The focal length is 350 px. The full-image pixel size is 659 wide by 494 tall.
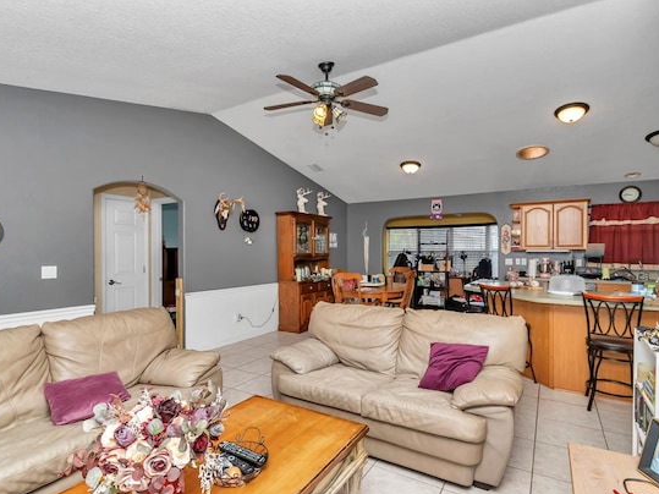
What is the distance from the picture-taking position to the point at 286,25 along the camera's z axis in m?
2.63

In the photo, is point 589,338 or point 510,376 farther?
point 589,338

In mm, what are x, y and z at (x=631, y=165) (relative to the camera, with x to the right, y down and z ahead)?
(4482, -1205, 5090)

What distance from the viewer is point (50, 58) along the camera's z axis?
9.58 feet

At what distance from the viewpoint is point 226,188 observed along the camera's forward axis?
5.27 m

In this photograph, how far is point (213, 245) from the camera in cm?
511

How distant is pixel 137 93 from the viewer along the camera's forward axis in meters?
3.88

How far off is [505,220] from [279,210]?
4.16m

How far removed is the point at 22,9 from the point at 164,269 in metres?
4.42

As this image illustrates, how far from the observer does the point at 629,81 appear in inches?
136

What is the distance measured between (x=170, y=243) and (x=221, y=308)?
90.3 inches

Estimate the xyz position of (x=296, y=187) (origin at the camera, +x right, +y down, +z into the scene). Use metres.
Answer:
(-0.61, -1.10, 6.57)

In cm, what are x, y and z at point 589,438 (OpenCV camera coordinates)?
(192, 141, 252)

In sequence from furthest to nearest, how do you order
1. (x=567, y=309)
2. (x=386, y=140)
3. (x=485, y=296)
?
(x=386, y=140) > (x=485, y=296) > (x=567, y=309)

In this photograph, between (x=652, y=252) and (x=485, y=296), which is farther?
(x=652, y=252)

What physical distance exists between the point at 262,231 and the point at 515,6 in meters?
4.40

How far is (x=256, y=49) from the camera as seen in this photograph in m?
2.99

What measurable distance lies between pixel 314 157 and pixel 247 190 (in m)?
1.29

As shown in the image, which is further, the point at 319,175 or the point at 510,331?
the point at 319,175

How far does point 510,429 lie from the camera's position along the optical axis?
1.94 m

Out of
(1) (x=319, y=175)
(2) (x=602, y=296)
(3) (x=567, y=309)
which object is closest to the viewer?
(2) (x=602, y=296)

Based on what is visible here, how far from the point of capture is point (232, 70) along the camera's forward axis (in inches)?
135

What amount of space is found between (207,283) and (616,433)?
4.67 m
